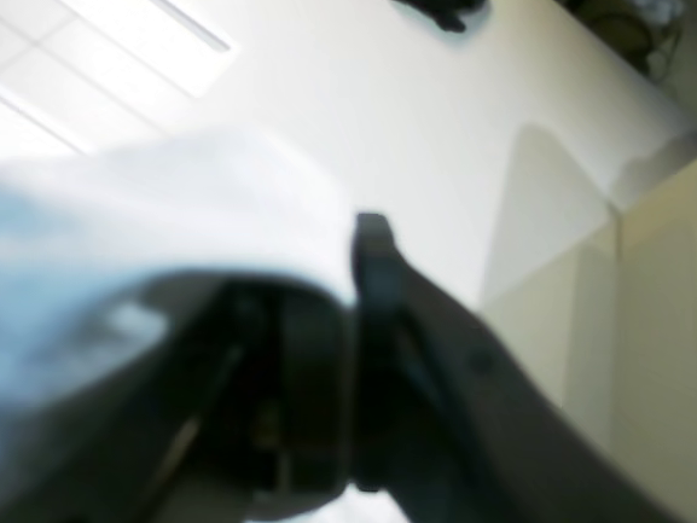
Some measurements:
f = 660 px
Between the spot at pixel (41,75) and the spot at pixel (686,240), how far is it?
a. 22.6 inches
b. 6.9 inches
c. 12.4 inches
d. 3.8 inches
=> a.
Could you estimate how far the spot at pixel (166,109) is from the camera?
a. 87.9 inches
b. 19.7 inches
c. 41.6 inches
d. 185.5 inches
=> b.
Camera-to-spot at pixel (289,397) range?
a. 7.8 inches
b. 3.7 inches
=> b.
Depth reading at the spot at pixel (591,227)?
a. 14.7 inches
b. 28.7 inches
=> b.
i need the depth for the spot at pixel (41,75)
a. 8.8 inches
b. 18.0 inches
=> b.
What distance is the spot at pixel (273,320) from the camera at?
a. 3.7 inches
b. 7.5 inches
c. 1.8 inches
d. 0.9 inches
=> a.
